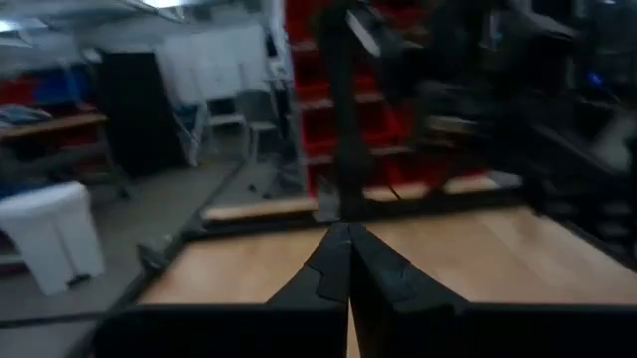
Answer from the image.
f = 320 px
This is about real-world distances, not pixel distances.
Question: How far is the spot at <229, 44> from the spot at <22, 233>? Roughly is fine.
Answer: ~340 cm

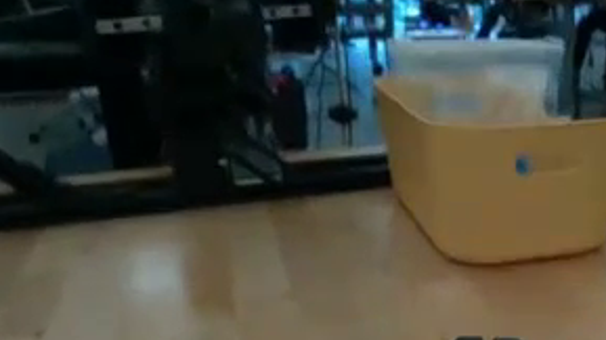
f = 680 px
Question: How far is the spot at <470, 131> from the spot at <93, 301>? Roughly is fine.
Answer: ~31 cm

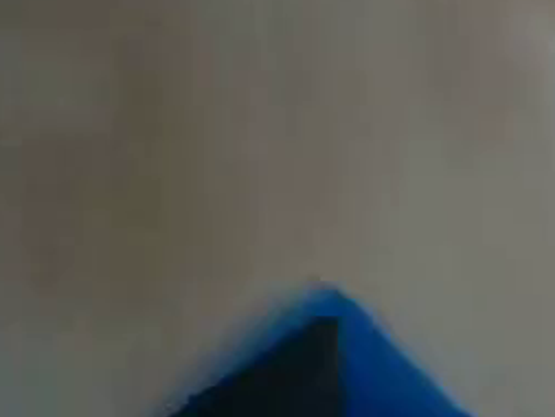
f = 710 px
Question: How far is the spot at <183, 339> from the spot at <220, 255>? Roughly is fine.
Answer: ~2 cm

